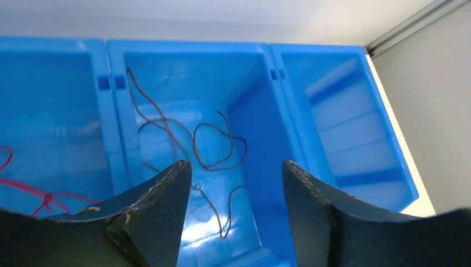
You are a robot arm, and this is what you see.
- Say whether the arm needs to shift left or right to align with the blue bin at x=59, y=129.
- The blue bin at x=59, y=129? left.
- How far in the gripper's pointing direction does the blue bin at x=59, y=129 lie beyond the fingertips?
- That'd be 8.3 centimeters.
